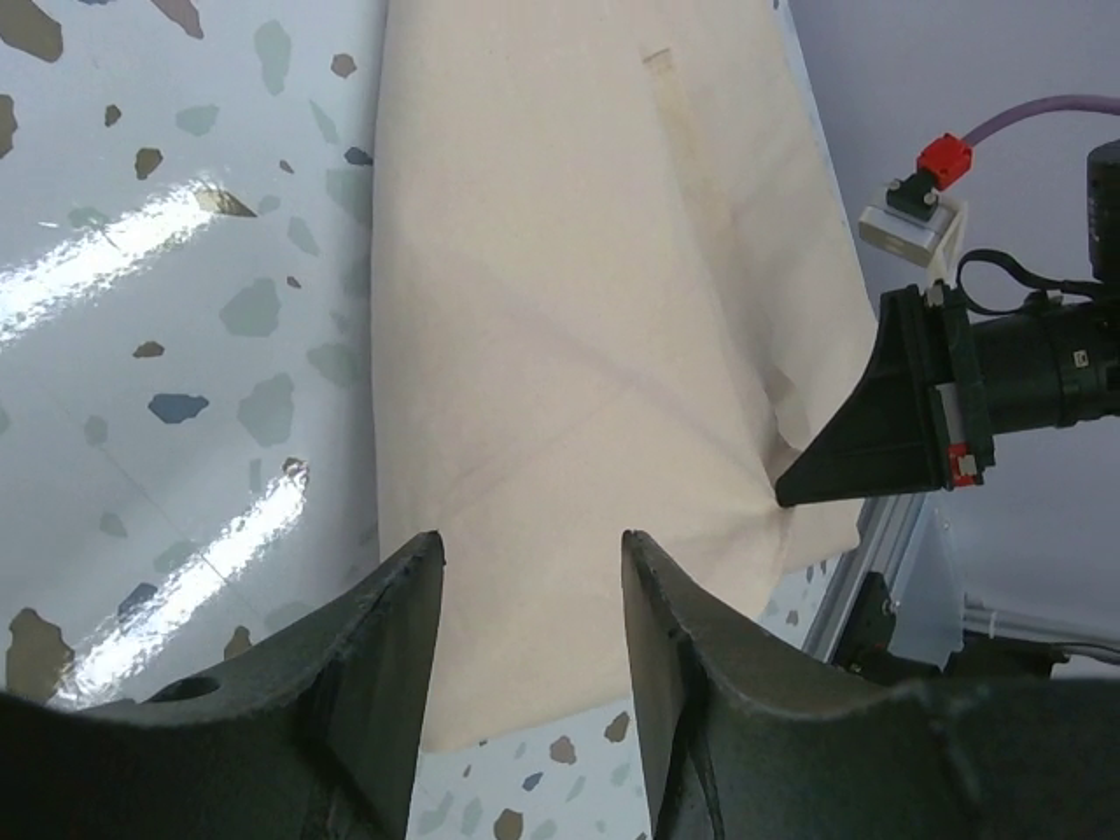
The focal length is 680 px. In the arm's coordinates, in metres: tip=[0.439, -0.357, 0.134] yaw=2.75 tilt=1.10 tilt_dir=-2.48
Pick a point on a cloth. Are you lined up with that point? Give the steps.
Cloth: at (623, 322)
Where the gripper would land, going straight down: (304, 507)
Gap right in the image: about 0.143 m
Gap up in the image: about 0.080 m
Image right, in the arm's axes = (cos(yaw), sin(yaw)) = (cos(2.75), sin(2.75)) = (-0.924, 0.382)
Image up, in the arm's axes = (-sin(yaw), cos(yaw)) = (-0.382, -0.924)
Move = gap right * image right + gap up * image up = 0.143 * (-0.924, 0.382) + 0.080 * (-0.382, -0.924) = (-0.163, -0.019) m
Goal = tip + move = (0.439, -0.357) + (-0.163, -0.019) = (0.276, -0.376) m
Length of the move = sqrt((-0.163)^2 + (-0.019)^2) = 0.164 m
Lined up (within 0.02 m)? 0.164 >= 0.02, so no
